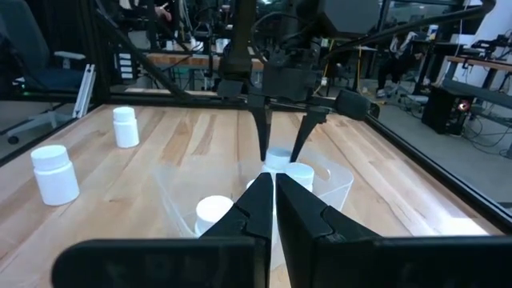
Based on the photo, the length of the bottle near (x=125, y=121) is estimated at 0.075 m.
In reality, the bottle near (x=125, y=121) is 0.037 m wide.
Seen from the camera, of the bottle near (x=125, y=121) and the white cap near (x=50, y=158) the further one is the bottle.
